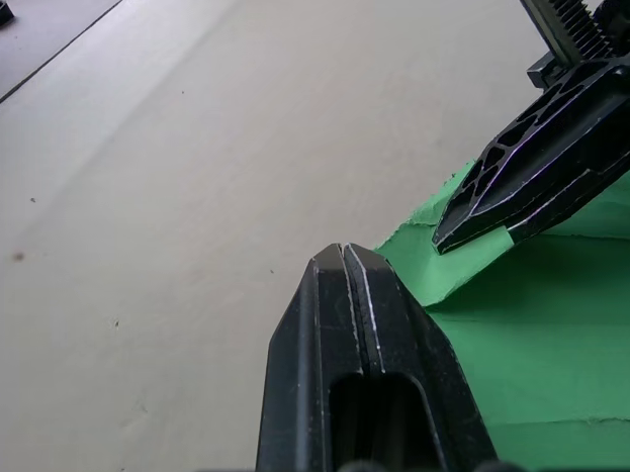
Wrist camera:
Please identify which of pixel (313, 147) and pixel (143, 351) is nearest the camera.
Pixel (143, 351).
Please identify which of pixel (103, 351) and pixel (339, 25) is nearest the camera.
Pixel (103, 351).
Please identify which of pixel (61, 87) and pixel (125, 201) is nearest the camera.
Pixel (125, 201).
Does pixel (507, 132) sit beyond the 60 mm mark from the camera?
Yes.
